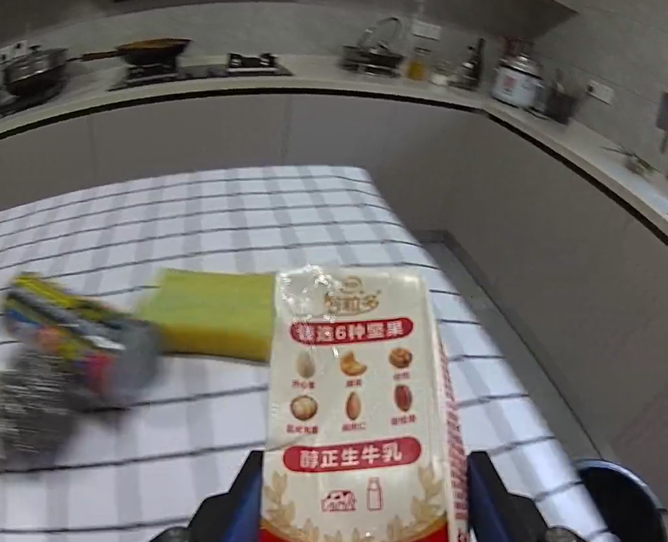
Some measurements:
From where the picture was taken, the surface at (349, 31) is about 1.81 metres away.
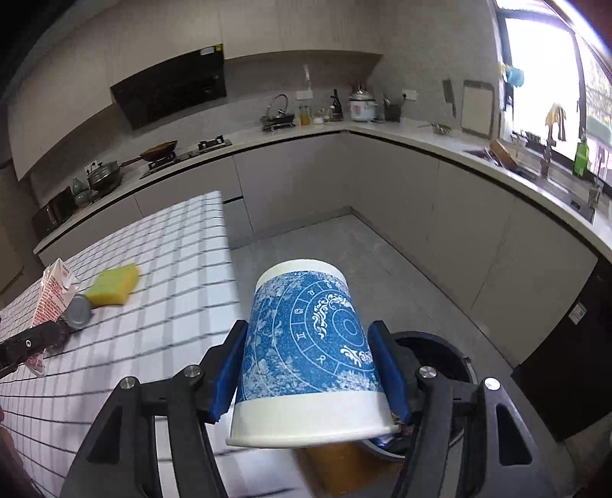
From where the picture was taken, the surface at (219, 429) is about 0.13 metres away.
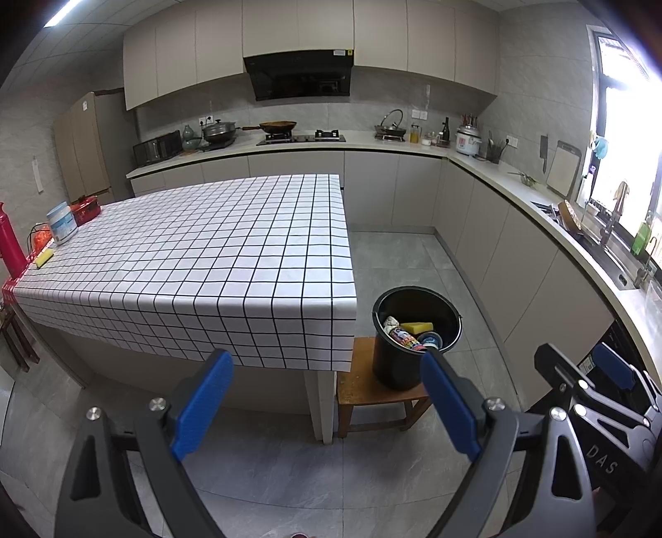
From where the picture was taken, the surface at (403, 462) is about 0.82 metres away.
